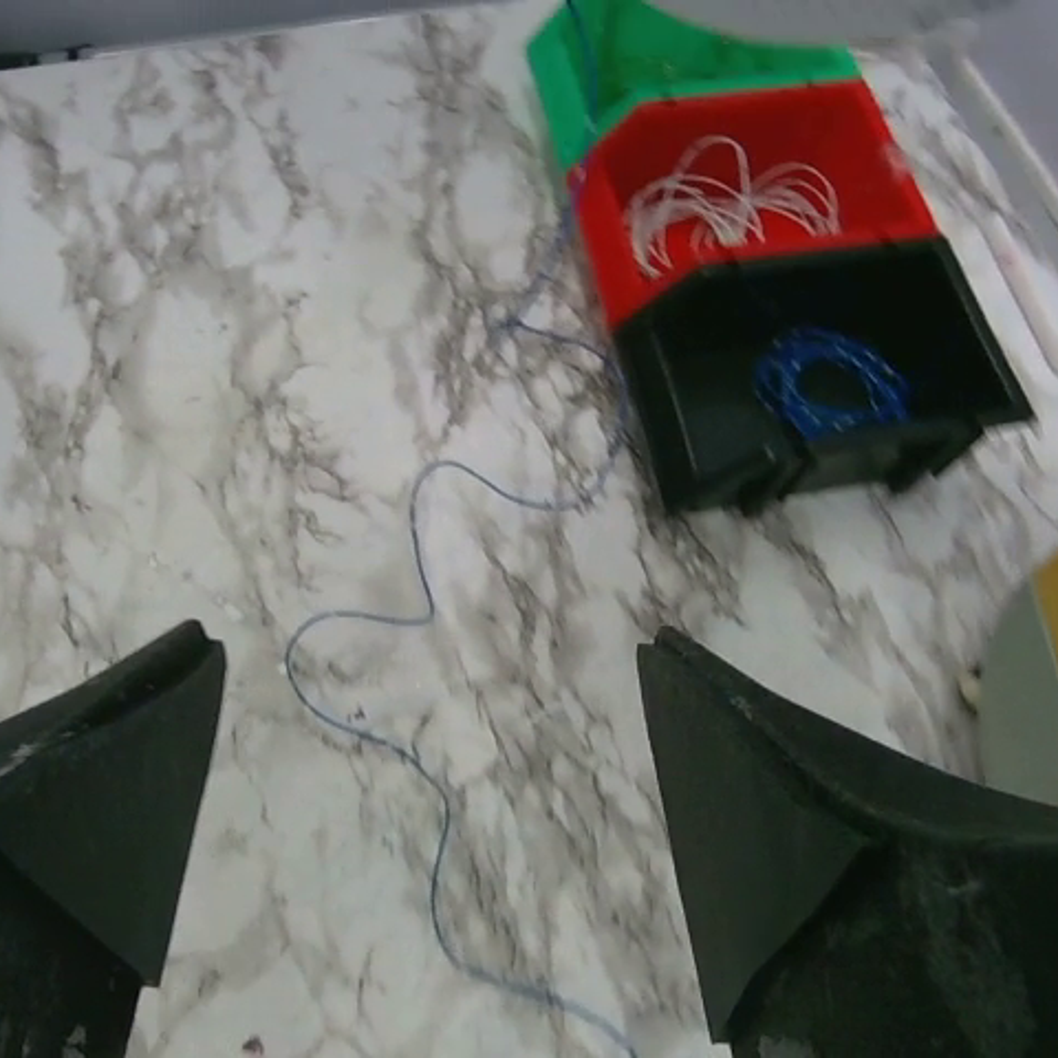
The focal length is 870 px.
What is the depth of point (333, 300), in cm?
54.2
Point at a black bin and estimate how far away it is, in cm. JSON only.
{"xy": [900, 298], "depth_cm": 49.4}
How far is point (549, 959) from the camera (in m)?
0.394
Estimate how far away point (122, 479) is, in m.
0.490
